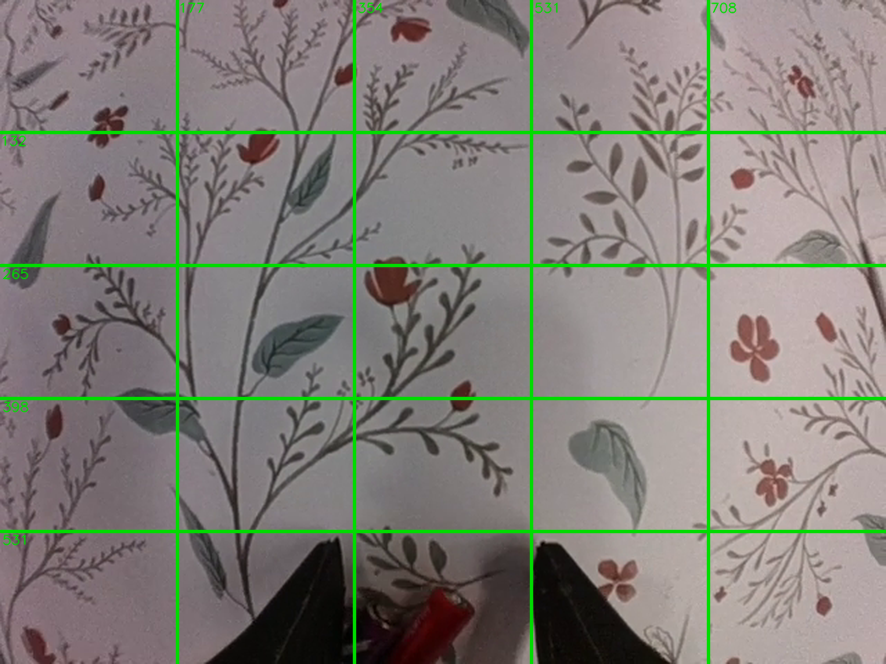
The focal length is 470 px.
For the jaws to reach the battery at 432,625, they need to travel 2 mm to the left, 10 mm down and 10 mm back.
